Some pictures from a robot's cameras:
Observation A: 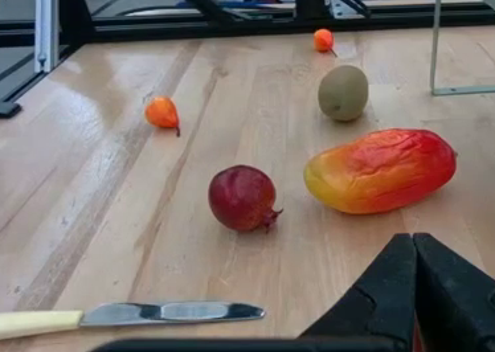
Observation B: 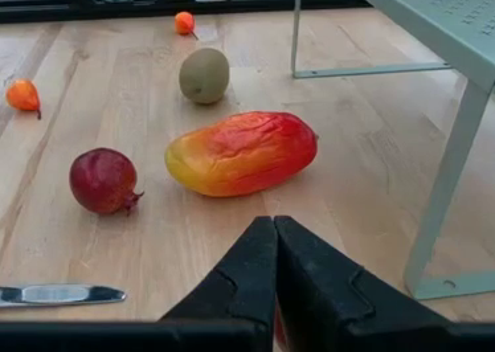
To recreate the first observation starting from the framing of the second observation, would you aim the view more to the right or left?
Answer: Left
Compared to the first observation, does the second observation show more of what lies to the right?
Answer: Yes
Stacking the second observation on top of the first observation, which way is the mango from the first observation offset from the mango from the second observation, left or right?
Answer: Right
